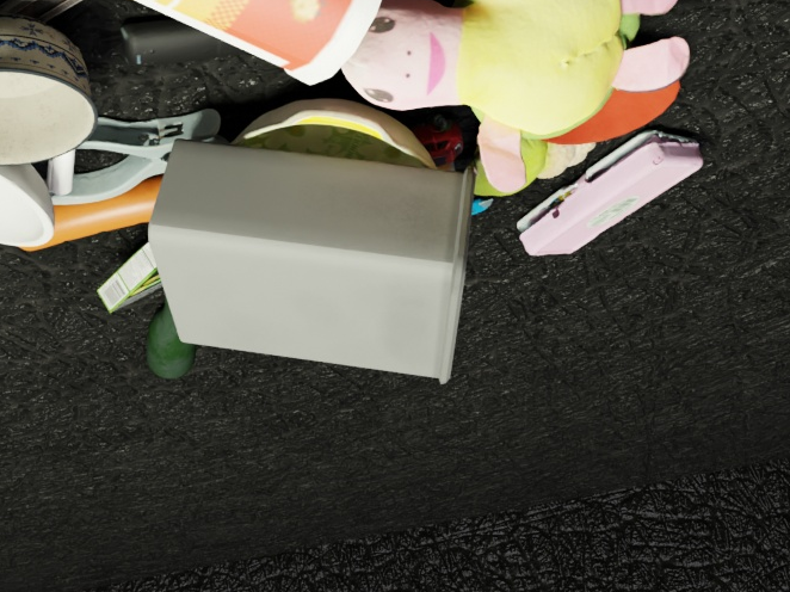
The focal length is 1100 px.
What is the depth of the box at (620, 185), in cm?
105.9
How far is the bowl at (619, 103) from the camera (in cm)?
87.3
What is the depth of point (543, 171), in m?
0.930
